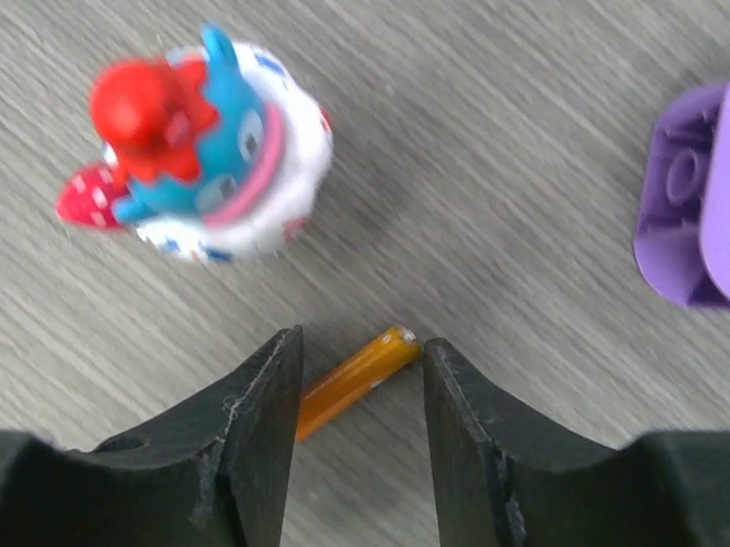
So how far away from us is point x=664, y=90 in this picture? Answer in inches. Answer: I'd say 6.1 in.
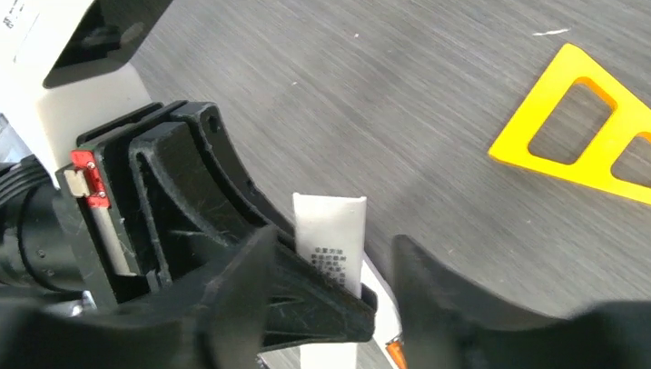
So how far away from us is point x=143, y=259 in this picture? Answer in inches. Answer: I'd say 5.5 in.
